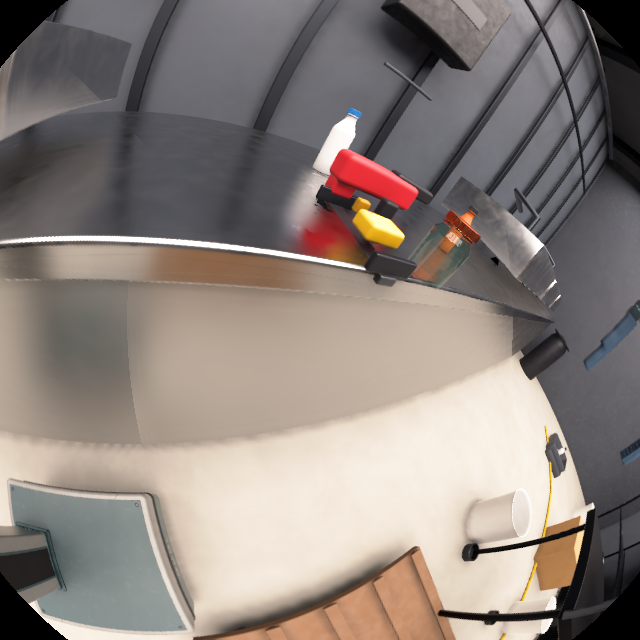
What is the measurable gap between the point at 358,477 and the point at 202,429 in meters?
0.705

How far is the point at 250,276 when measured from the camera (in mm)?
225

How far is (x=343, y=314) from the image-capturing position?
14.59 inches

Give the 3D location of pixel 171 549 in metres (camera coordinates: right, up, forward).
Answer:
(-0.457, -0.706, 0.414)

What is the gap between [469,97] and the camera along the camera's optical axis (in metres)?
0.860

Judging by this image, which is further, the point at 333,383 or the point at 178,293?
the point at 333,383

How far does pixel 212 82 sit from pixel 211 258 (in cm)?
108.6

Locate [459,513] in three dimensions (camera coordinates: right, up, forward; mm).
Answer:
(808, -1120, 944)

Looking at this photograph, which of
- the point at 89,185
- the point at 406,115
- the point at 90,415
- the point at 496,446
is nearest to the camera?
the point at 89,185

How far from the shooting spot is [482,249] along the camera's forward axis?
4.215 feet

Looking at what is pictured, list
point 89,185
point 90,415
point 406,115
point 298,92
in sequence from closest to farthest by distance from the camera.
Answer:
point 89,185
point 90,415
point 298,92
point 406,115

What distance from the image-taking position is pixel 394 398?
1.175 m

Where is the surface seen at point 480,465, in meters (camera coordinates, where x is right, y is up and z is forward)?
(1.122, -1.017, 1.246)

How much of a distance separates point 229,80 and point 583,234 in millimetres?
4885

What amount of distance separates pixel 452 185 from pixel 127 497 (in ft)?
7.619

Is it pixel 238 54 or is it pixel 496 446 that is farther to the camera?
pixel 496 446

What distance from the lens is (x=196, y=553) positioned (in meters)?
0.475

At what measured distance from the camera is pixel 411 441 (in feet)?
3.850

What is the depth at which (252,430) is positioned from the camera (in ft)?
2.622

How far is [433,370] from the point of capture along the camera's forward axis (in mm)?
974

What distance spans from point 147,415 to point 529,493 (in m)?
2.776

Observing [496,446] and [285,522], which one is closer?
[285,522]

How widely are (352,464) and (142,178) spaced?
45.99 inches
